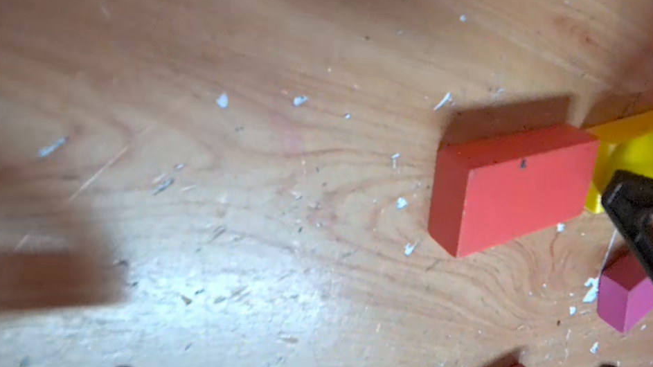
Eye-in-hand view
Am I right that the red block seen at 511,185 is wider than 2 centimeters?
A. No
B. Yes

B.

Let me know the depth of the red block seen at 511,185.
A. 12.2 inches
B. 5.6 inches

B.

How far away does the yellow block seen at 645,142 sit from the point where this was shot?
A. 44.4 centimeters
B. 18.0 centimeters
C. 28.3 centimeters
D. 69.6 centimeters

B.

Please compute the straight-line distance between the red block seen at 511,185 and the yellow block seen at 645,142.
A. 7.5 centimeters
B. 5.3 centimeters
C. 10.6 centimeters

A.

